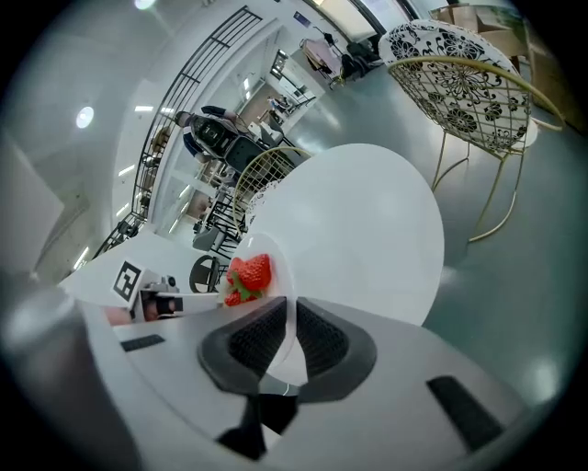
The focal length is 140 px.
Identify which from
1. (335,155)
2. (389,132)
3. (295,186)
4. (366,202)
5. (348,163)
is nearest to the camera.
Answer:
(366,202)

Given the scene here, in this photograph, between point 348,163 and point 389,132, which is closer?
point 348,163

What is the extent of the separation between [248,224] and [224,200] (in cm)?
286.1

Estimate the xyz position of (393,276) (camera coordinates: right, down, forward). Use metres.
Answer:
(0.109, 0.047, 0.128)

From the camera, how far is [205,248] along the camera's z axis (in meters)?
1.899

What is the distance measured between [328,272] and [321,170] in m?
0.242

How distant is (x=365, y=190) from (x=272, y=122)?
2223 mm

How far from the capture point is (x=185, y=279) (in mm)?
2453

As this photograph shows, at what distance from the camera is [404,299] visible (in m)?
0.110

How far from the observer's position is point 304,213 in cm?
30.0

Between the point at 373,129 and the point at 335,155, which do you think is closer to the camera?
the point at 335,155

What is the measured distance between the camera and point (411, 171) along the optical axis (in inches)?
5.93

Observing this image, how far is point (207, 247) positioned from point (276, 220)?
1.983 m

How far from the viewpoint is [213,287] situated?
1.695 meters

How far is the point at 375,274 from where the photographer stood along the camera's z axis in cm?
14.5

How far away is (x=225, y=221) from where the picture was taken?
97.56 inches

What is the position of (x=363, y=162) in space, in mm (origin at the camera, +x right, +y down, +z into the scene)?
(130, -130, 227)
